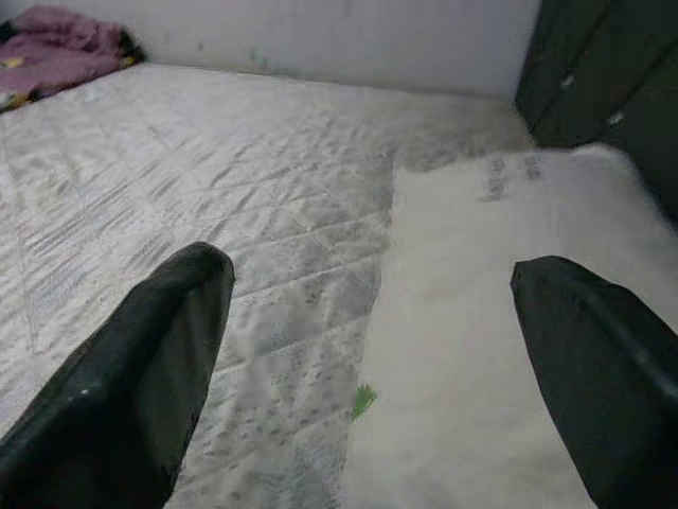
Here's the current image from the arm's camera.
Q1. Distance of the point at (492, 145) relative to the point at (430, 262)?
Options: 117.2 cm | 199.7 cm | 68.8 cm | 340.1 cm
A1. 68.8 cm

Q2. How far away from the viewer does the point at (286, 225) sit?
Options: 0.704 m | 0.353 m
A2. 0.704 m

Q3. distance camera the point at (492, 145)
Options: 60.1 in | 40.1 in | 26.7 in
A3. 40.1 in

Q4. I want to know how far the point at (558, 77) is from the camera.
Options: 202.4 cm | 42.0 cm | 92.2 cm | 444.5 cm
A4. 92.2 cm

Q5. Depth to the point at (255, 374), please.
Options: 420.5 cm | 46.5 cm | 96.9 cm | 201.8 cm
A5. 46.5 cm

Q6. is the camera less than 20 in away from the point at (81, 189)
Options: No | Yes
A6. No

